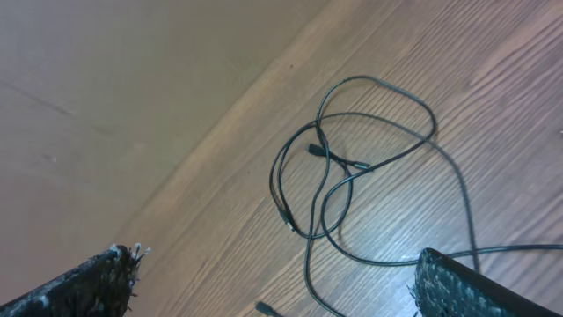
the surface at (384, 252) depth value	379mm
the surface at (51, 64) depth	457mm
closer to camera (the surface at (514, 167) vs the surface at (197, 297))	the surface at (514, 167)
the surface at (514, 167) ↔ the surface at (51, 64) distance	680mm
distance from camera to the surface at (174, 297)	541mm
